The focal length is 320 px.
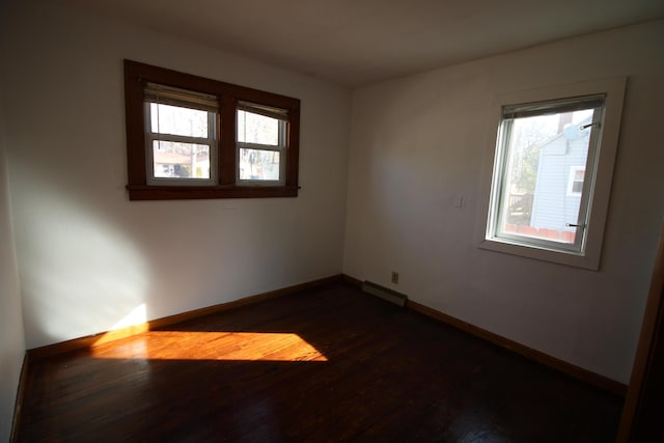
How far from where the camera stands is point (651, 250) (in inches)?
81.6

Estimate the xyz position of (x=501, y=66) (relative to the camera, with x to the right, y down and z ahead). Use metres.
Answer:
(1.44, -1.31, 2.68)

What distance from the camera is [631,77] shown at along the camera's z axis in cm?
209

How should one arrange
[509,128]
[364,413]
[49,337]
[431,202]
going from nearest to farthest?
[364,413] < [49,337] < [509,128] < [431,202]

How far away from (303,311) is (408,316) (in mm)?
1083

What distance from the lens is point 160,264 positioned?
2785 mm

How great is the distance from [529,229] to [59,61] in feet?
12.4

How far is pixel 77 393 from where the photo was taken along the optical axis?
1.97 metres

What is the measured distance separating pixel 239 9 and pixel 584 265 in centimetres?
303

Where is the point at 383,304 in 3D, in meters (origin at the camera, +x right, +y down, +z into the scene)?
(0.58, 0.93, 3.55)

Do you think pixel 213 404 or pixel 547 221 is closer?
pixel 213 404

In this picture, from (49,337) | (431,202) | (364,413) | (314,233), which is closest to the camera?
(364,413)

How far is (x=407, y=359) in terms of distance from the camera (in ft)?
8.17

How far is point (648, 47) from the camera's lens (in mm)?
2021

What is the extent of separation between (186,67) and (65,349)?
2423mm

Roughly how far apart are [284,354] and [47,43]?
2746 millimetres

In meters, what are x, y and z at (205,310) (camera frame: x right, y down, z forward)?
(-1.24, 0.88, 3.11)

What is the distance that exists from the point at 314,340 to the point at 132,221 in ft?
5.95

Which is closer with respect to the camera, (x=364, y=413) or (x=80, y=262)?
(x=364, y=413)

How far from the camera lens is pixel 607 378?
224 centimetres

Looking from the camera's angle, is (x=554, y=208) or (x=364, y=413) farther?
(x=554, y=208)

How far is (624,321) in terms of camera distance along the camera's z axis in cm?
217

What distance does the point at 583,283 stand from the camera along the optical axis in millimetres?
2326
